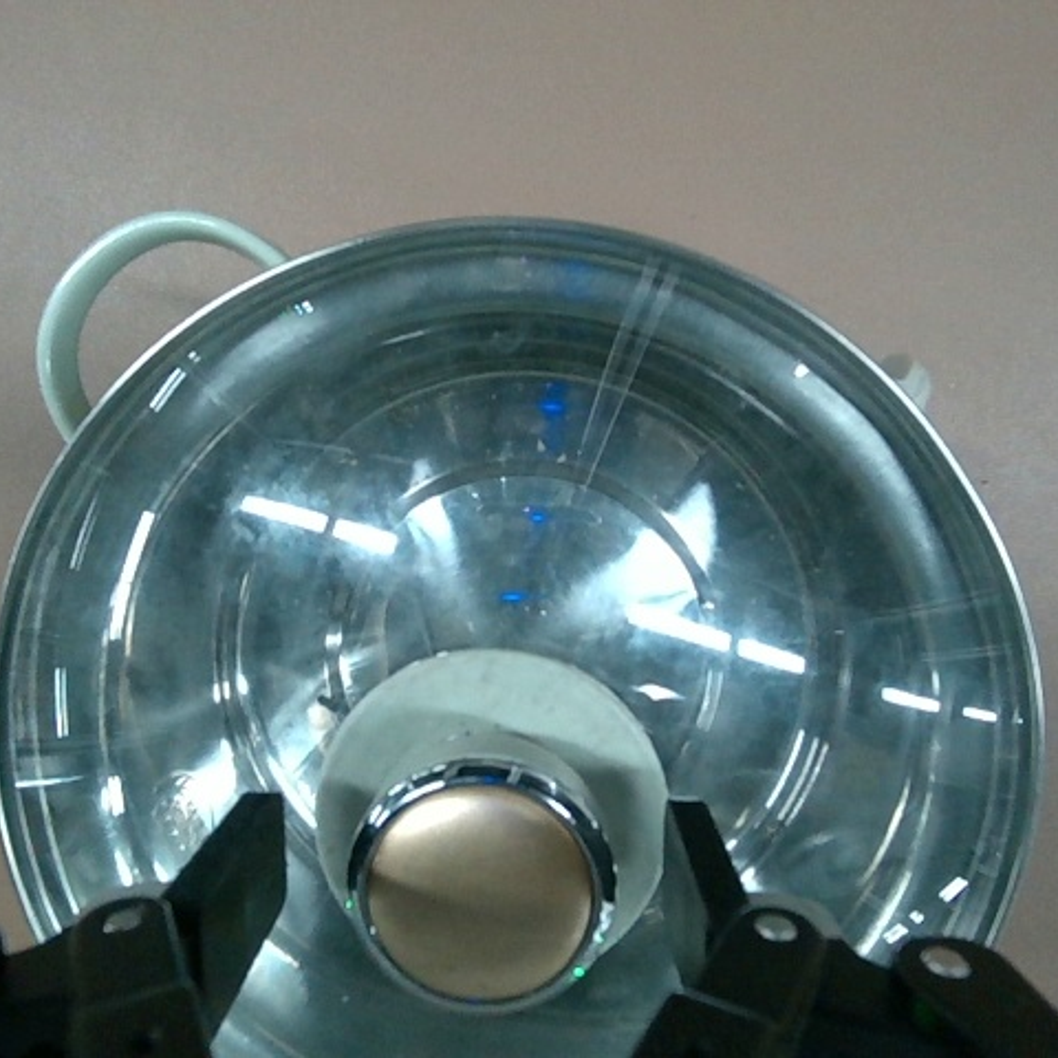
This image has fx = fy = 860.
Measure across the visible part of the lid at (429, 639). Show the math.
Physical size ~ 22.7 cm
Endpoints: (1, 639), (1030, 639)
Size in the image = 1030 - 1 = 1029 px
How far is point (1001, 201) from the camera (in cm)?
30.3
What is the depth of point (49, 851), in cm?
19.9
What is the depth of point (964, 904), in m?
0.189
